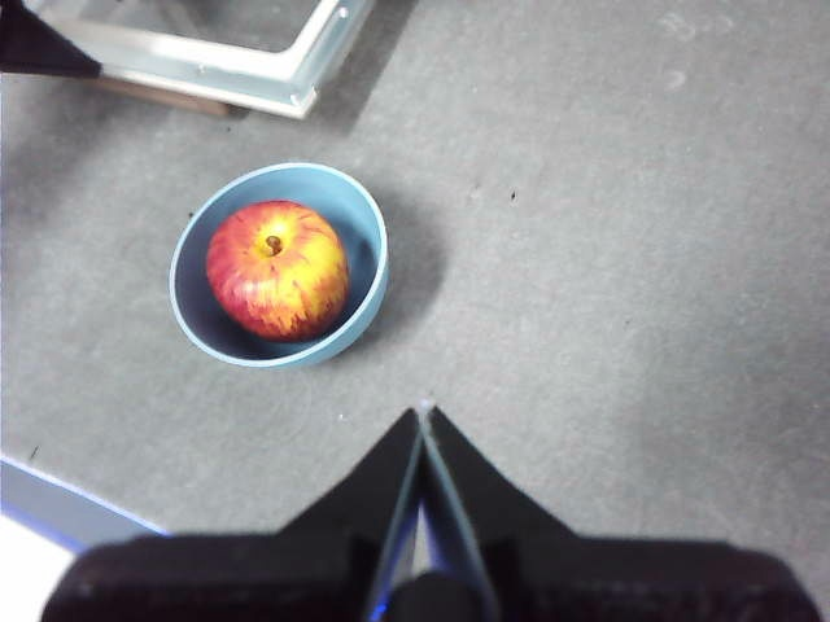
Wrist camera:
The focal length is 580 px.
Splitting the photo down the middle, which half would be wrong to throw away if the apple is needed, right or left?
=> left
If you stood in front of the camera facing into its lens, which hand would be on the side of the apple: right or left?
=> right
